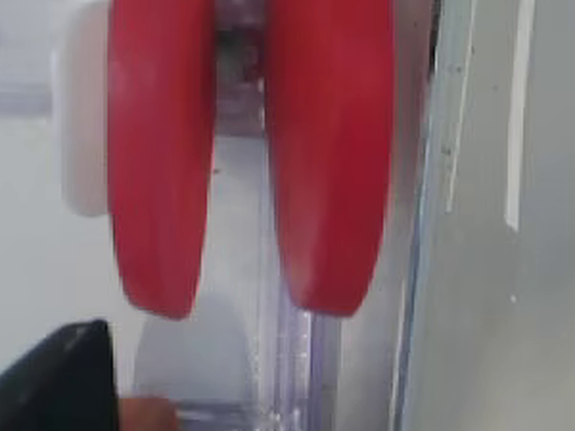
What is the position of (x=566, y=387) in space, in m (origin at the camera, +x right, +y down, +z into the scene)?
(0.074, 0.046, 0.251)

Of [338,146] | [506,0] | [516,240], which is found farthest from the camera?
[516,240]

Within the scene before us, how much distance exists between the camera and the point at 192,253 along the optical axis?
0.16 metres

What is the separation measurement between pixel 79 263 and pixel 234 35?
0.07 m

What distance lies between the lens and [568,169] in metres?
0.23

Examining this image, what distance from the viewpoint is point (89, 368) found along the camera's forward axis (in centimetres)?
11.0

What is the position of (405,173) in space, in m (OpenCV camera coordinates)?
(0.029, -0.010, 0.226)

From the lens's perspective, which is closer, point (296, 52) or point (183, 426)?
point (296, 52)

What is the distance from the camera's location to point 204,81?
0.18 meters

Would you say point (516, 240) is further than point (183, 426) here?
No

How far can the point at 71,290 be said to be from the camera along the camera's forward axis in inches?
9.56

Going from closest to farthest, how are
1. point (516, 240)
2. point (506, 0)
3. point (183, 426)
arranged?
point (506, 0), point (516, 240), point (183, 426)

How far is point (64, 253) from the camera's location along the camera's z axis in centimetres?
23.9

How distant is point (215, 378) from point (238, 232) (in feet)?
0.14

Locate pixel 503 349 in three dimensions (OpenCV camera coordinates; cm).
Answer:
(5.7, 3.5, 24.7)

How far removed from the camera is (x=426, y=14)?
21.0 cm

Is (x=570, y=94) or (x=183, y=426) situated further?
(x=183, y=426)

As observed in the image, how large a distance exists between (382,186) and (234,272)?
104 millimetres

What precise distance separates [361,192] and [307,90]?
0.059ft

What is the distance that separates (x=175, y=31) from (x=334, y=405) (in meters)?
0.14

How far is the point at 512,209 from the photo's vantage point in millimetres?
230

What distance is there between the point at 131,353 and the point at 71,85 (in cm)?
10.0

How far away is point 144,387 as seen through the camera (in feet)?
0.84
